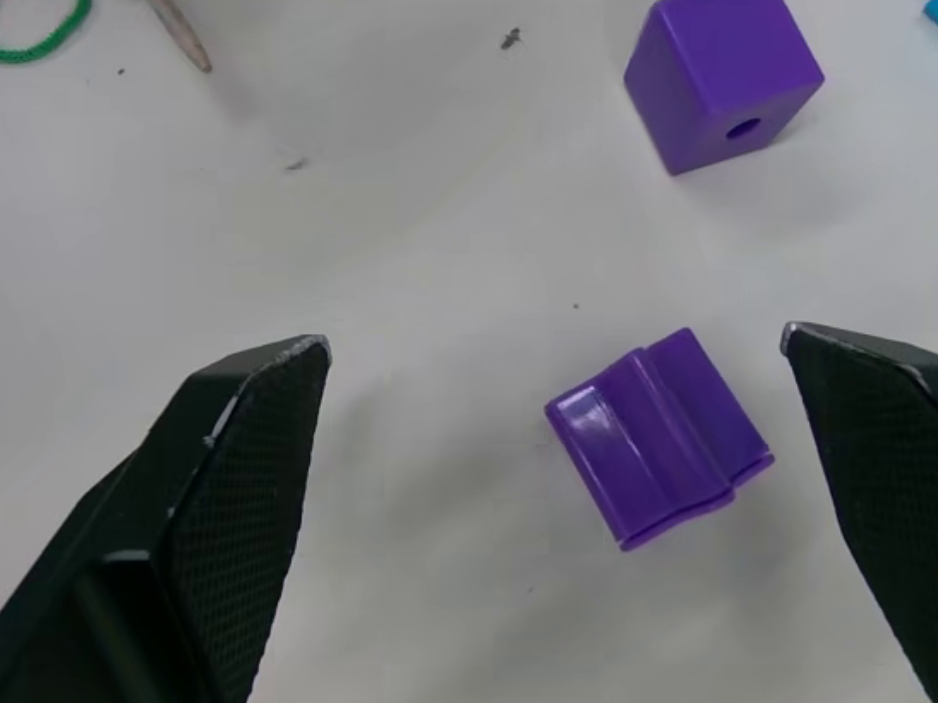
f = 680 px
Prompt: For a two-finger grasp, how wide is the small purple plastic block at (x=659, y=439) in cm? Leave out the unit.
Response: 3.1

